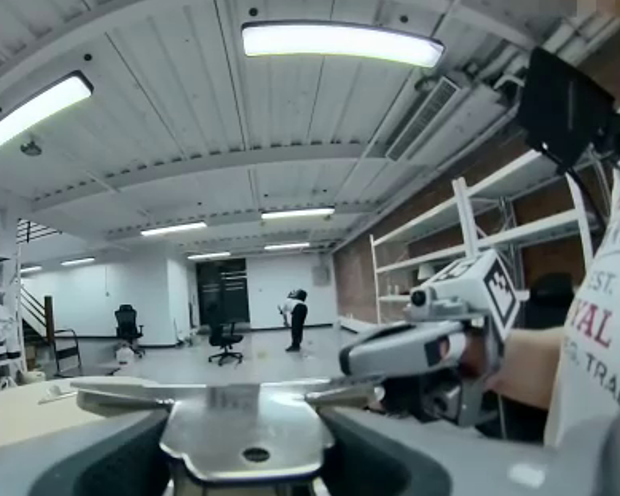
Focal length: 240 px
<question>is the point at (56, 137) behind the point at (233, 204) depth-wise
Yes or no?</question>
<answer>no</answer>
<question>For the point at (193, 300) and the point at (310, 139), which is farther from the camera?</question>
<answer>the point at (193, 300)</answer>
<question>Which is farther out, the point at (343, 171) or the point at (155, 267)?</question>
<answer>the point at (155, 267)</answer>
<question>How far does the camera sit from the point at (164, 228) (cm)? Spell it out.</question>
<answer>three hundred seventy-six centimetres</answer>
